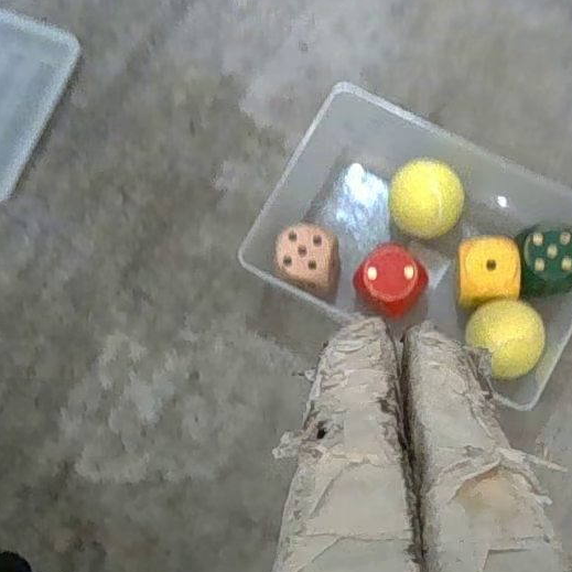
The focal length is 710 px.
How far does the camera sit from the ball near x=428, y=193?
0.588 m
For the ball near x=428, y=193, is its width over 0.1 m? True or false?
False
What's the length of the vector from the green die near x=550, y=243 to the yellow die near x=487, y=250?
0.051 m
